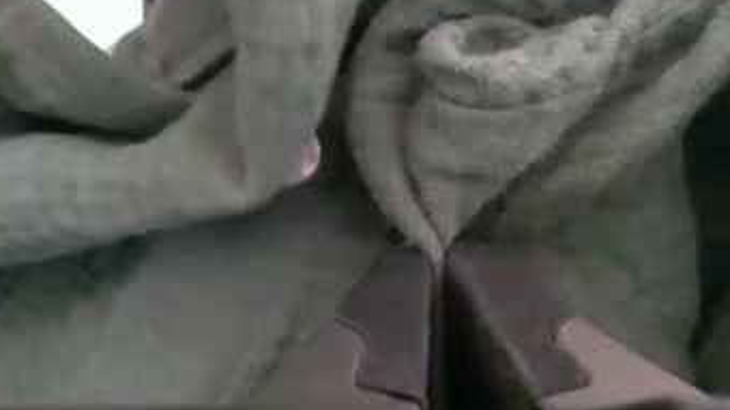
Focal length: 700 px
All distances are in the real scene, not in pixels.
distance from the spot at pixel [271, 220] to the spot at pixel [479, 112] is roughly 0.041 m
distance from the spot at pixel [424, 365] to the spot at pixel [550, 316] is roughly 0.017 m
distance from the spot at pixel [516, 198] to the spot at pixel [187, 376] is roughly 0.059 m
